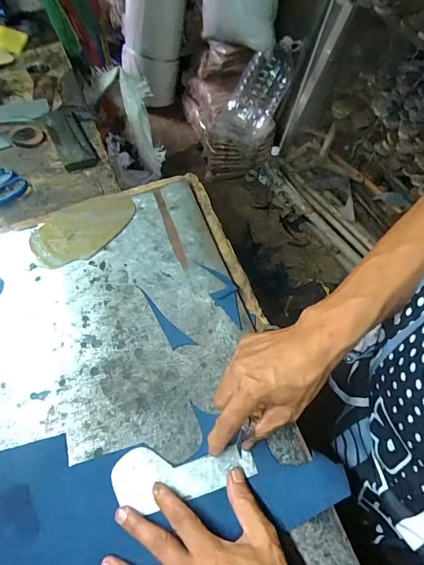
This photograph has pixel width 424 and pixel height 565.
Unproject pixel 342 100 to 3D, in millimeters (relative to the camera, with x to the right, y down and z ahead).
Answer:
(568, -793, 1704)

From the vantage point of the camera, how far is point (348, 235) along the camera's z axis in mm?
1674

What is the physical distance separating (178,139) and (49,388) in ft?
5.769

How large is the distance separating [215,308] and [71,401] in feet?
0.622

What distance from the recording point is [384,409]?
0.344 m

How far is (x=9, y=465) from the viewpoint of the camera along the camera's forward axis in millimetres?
380

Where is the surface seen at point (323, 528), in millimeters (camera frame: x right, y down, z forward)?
(101, 225, 356)

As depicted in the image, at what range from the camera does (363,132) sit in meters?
1.658

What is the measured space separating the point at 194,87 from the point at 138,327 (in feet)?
5.809

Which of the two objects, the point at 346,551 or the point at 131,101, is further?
the point at 131,101

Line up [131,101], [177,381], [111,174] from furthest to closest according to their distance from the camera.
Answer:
1. [131,101]
2. [111,174]
3. [177,381]

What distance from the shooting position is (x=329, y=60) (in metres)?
1.619

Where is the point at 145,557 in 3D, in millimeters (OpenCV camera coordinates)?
(-58, 242, 343)

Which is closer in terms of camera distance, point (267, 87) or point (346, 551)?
point (346, 551)

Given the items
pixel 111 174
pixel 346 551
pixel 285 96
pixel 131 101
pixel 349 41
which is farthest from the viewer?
pixel 285 96

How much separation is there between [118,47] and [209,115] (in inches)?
34.01

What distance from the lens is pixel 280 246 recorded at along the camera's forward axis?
1676 mm

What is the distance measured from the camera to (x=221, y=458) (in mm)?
387

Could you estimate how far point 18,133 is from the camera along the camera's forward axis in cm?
67.8

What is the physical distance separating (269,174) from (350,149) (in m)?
0.359

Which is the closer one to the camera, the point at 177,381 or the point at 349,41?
the point at 177,381

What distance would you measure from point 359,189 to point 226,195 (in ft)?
1.909

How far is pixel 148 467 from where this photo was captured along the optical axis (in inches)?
15.09
